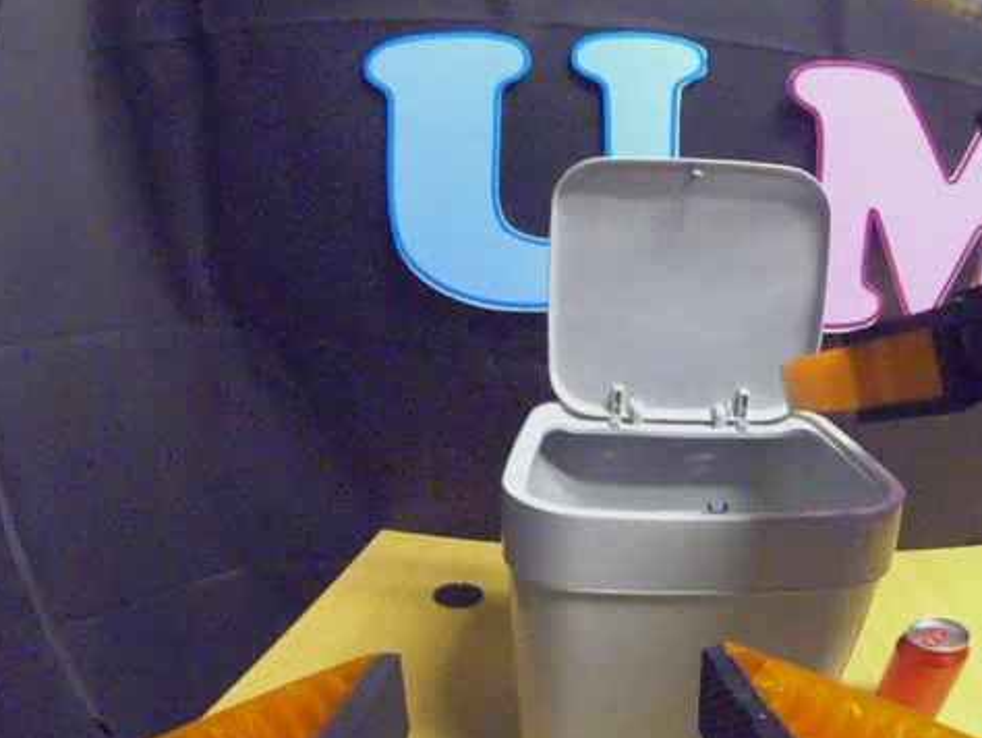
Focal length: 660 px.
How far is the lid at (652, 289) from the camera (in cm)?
47.9
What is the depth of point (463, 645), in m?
0.587
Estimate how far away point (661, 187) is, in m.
0.434
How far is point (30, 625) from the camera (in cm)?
51.0
